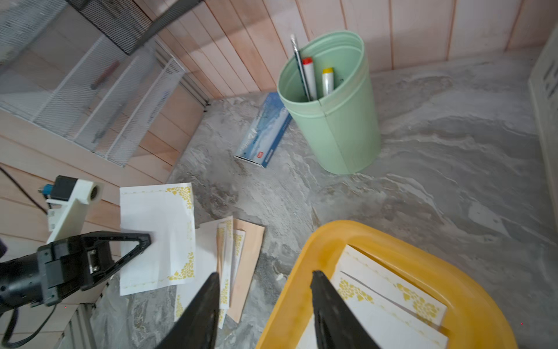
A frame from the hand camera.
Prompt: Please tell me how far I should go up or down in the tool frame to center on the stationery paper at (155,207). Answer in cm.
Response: Down 8.4 cm

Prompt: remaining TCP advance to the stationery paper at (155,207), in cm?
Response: 17.0 cm

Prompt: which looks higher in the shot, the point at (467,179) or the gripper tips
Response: The point at (467,179)

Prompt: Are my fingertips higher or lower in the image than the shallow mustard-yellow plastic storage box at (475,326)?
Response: Higher

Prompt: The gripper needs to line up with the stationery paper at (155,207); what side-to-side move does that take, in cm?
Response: Left 16.6 cm

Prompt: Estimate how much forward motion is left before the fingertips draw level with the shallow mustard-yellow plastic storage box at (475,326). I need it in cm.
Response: 3.4 cm

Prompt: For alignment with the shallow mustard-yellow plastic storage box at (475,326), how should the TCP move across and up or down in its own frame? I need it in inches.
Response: Right 7.1 in, down 3.9 in

